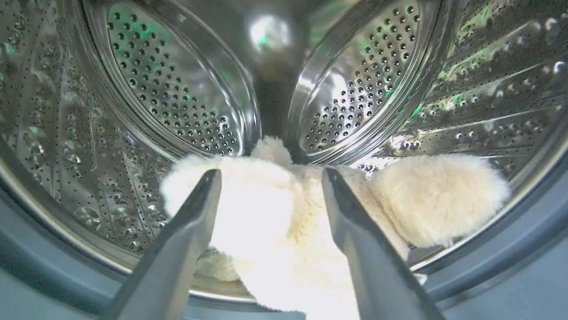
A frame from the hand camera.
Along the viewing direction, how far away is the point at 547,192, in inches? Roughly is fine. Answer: 6 in
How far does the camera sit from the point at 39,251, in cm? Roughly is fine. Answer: 12 cm
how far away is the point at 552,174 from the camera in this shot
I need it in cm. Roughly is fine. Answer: 16 cm
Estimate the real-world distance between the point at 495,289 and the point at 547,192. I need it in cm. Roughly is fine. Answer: 7 cm
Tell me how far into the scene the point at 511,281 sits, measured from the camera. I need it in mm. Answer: 155 mm
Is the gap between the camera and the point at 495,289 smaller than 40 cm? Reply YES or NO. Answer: YES
